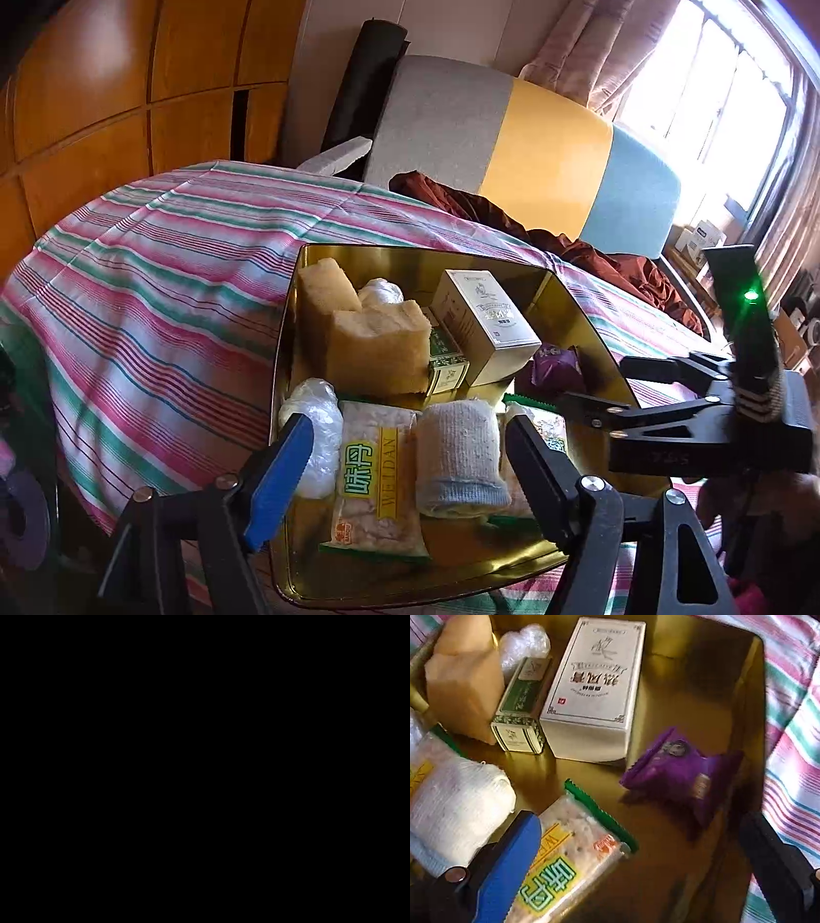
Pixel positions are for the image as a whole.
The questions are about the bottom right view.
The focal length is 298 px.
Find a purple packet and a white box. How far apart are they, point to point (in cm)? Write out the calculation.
Purple packet: pixel (684, 774), depth ≈ 16.9 cm
White box: pixel (597, 689), depth ≈ 17.7 cm
Gap in the image plane ≈ 7.2 cm
Depth gap = 17.7 − 16.9 = 0.8 cm
Distance = √(gap in the image plane² + depth gap²) = √(7.2² + 0.8²) = 7.2 cm
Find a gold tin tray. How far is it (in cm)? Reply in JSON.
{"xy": [694, 625], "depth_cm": 22.5}
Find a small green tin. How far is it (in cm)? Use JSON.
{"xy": [523, 703], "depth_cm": 19.4}
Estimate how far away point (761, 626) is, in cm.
29.8
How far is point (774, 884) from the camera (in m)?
0.077
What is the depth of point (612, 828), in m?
0.162
